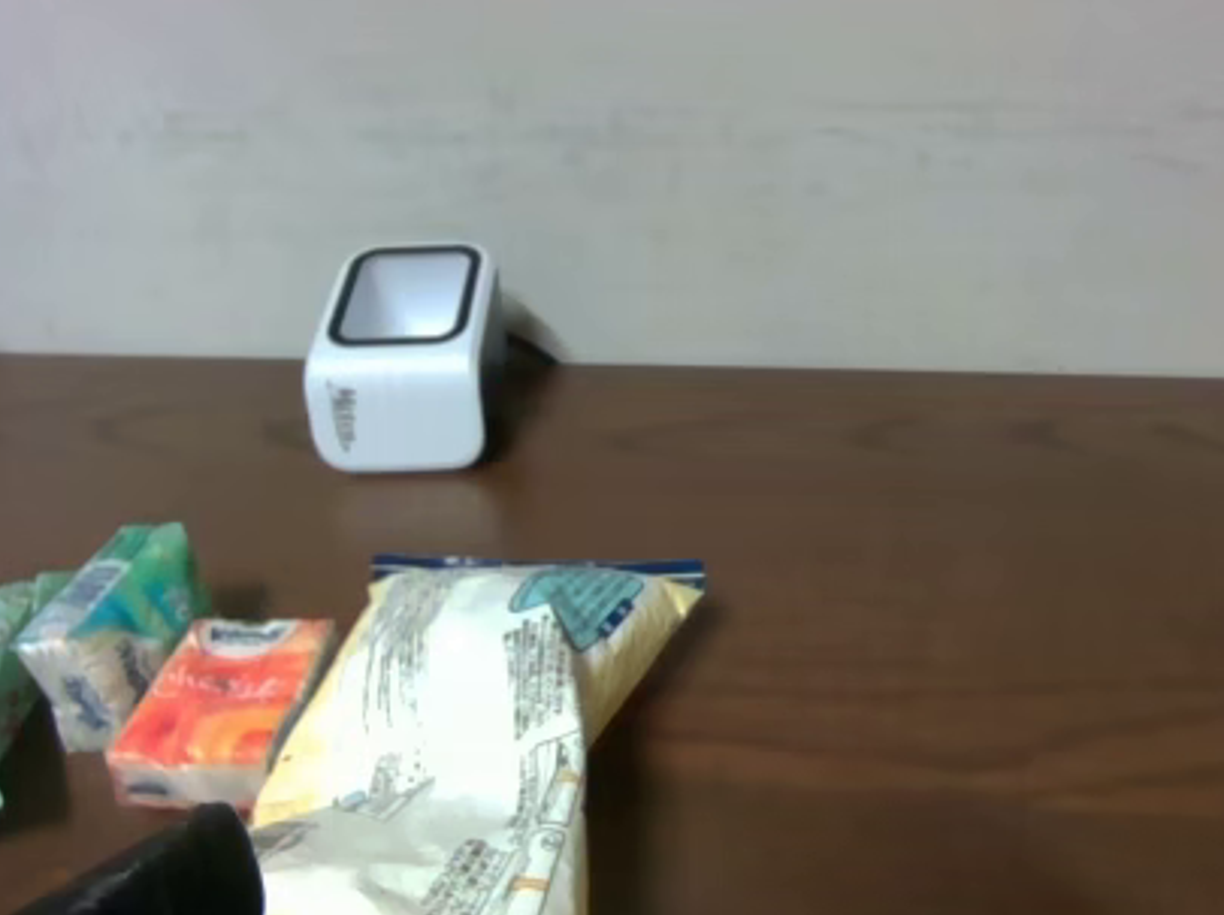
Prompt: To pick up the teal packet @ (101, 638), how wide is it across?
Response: roughly 1.7 inches

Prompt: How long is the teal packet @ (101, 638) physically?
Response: Estimated 2.7 inches.

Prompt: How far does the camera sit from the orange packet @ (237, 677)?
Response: The orange packet @ (237, 677) sits about 13.0 inches away.

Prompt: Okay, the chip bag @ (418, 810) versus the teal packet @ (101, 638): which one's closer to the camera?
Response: Closer: the chip bag

